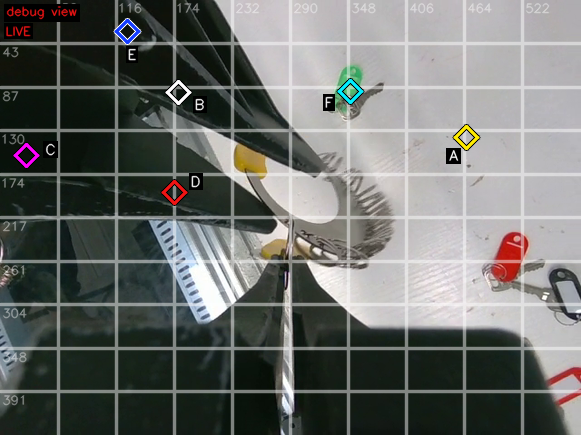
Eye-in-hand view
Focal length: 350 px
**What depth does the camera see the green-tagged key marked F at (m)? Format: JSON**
{"result_m": 0.369}

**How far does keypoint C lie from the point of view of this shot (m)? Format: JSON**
{"result_m": 0.090}

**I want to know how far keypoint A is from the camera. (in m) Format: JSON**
{"result_m": 0.341}

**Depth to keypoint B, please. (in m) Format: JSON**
{"result_m": 0.092}

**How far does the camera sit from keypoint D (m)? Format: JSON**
{"result_m": 0.118}

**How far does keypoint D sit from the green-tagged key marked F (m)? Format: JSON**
{"result_m": 0.297}

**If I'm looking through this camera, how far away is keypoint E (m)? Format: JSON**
{"result_m": 0.077}

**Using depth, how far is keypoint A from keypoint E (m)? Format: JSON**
{"result_m": 0.336}

